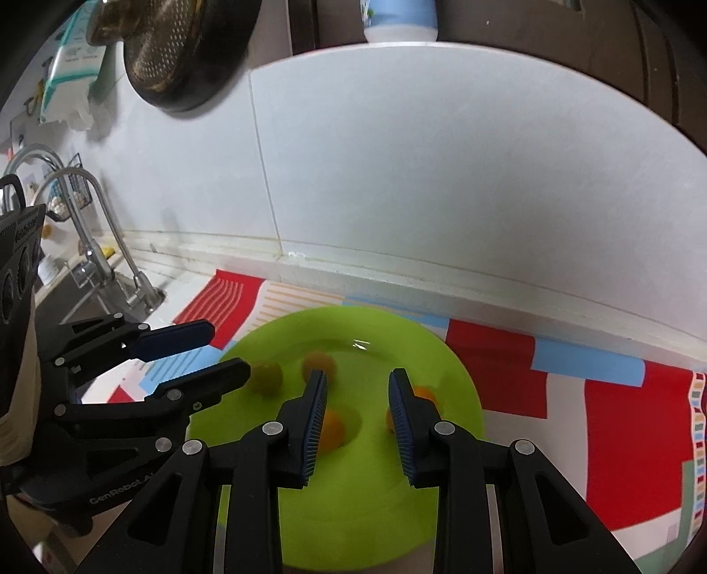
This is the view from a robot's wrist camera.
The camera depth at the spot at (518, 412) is 180 millimeters.
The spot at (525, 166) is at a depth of 147 millimeters.
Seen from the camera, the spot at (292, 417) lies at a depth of 85 millimeters.
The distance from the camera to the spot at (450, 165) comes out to 171 millimeters.
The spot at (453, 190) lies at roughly 183 millimeters from the camera.
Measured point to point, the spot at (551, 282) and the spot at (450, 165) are 132 millimeters apart.
